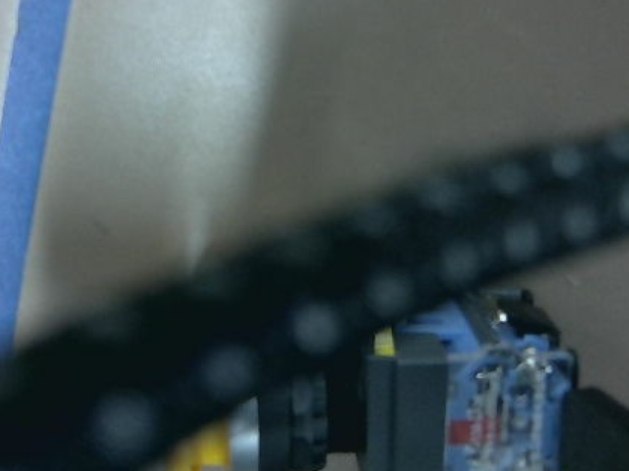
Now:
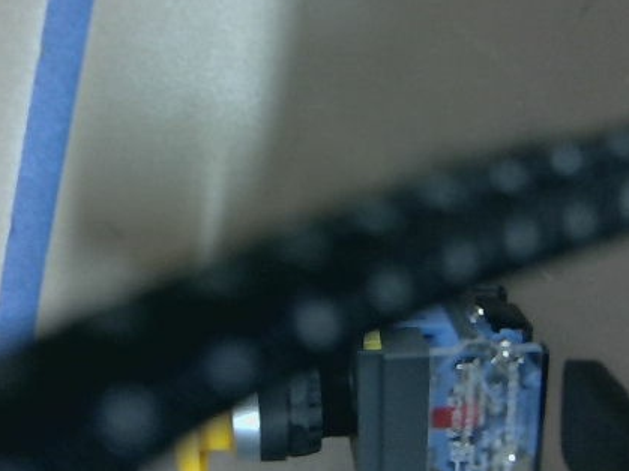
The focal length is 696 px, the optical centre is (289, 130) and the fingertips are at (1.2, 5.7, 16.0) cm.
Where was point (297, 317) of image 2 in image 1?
[296, 322]
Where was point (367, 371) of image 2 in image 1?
[377, 379]
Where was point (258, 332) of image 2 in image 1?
[257, 337]
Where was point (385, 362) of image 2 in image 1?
[397, 369]
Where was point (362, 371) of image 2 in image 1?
[372, 378]
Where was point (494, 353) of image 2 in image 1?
[518, 360]
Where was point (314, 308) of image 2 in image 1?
[313, 312]
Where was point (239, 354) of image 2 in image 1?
[237, 360]
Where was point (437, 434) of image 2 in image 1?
[454, 451]
